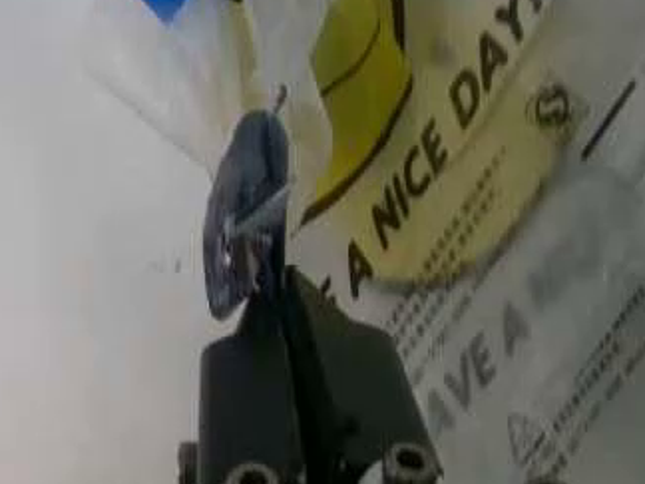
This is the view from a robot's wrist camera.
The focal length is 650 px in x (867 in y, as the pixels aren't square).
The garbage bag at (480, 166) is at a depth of 373mm.
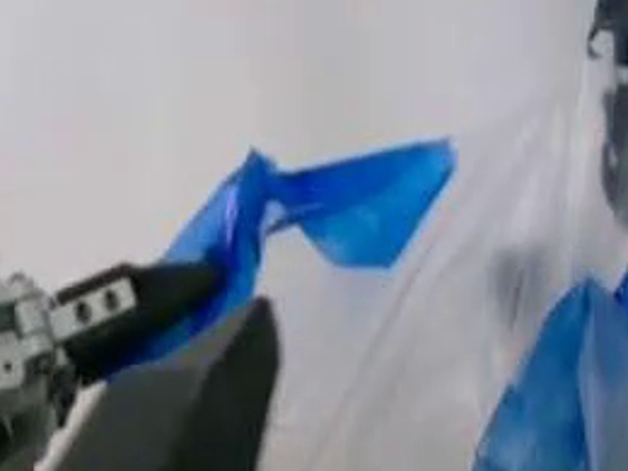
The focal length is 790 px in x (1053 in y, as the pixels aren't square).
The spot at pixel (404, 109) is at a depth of 503mm.
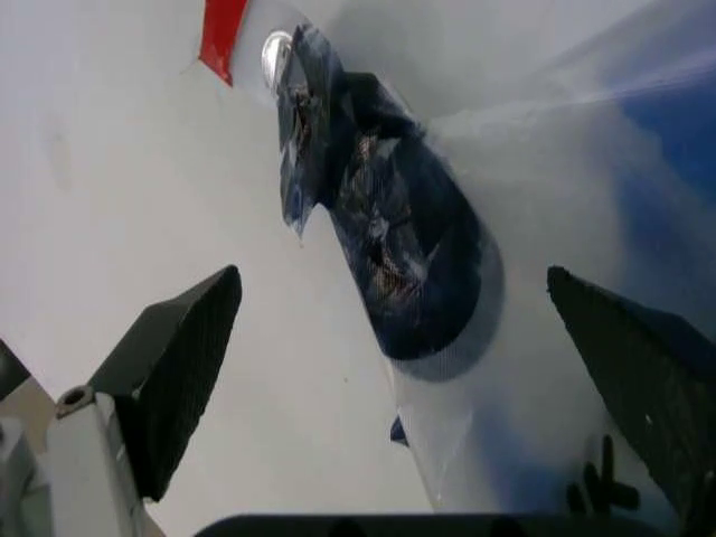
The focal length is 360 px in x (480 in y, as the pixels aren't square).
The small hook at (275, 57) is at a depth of 182mm.
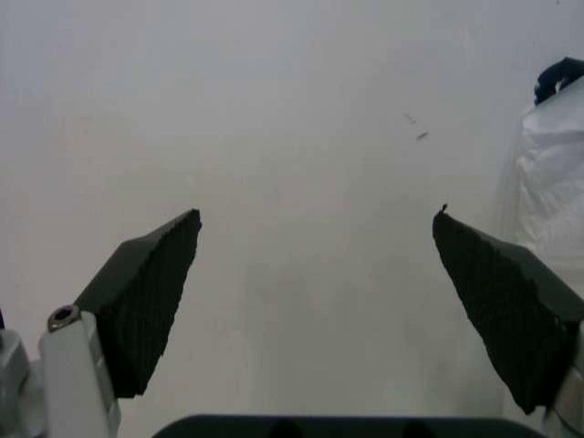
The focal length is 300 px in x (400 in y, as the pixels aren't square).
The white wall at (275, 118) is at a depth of 320mm.
